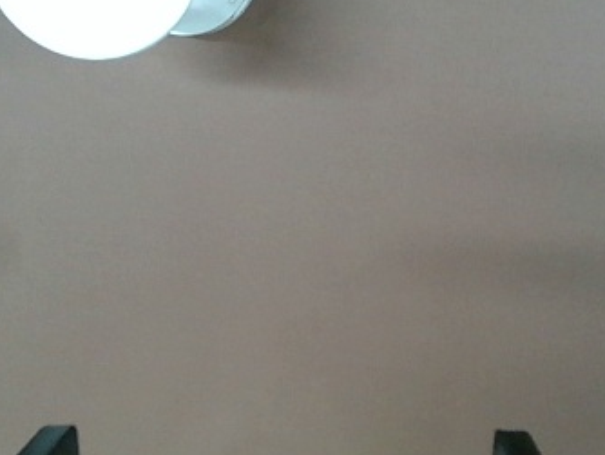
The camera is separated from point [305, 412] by 70.3 centimeters.
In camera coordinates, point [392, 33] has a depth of 59.7 centimeters.
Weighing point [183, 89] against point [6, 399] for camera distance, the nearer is point [183, 89].
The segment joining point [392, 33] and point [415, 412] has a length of 36.3 centimeters.
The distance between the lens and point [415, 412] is 69.2 centimeters.
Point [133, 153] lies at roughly 64.7 centimeters from the camera.
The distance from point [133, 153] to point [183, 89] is 7.6 centimeters.
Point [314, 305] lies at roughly 67.1 centimeters from the camera.
